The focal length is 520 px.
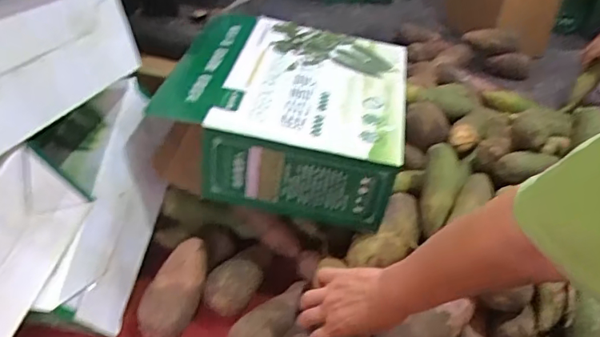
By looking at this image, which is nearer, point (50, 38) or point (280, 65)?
point (50, 38)

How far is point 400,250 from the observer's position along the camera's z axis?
0.78 m

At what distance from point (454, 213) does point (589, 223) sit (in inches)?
18.56

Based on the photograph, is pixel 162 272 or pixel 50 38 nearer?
pixel 50 38

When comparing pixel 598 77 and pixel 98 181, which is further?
pixel 598 77

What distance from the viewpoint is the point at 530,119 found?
1161 mm

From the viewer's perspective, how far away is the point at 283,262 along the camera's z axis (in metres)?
0.85

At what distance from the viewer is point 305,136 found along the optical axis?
71.5cm

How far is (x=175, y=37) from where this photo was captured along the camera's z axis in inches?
44.91

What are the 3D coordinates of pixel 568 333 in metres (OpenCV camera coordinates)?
(0.342, 0.210, 0.658)

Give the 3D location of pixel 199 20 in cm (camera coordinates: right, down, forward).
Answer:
(-22.0, -32.4, 115.4)

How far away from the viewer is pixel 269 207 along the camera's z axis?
79.2cm

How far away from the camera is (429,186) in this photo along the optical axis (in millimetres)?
822

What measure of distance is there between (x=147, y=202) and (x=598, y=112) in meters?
0.72

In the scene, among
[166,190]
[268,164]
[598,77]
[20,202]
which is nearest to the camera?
[20,202]

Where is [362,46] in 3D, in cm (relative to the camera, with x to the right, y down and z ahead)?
(11.3, -22.0, 94.7)

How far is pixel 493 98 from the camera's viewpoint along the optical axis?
1.32m

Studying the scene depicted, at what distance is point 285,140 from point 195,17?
1.881 ft

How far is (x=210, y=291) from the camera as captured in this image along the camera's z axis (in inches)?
30.37

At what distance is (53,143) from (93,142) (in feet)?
0.18

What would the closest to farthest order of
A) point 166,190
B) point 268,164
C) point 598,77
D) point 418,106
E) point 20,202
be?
1. point 20,202
2. point 268,164
3. point 166,190
4. point 418,106
5. point 598,77

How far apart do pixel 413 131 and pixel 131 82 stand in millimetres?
481

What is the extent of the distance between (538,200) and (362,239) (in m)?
0.46
